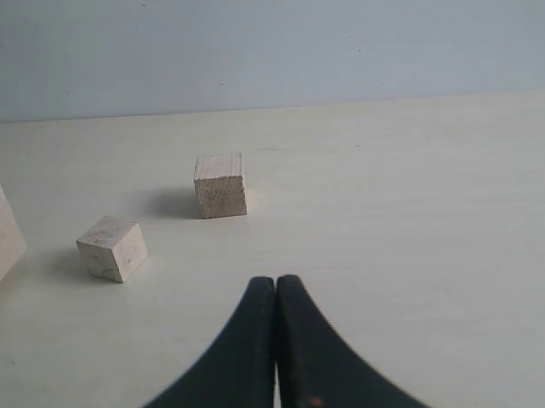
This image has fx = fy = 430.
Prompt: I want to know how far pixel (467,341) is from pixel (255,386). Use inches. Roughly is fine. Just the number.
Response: 11

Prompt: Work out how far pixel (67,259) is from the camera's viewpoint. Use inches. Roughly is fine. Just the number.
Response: 17

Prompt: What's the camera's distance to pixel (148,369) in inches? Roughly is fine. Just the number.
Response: 12

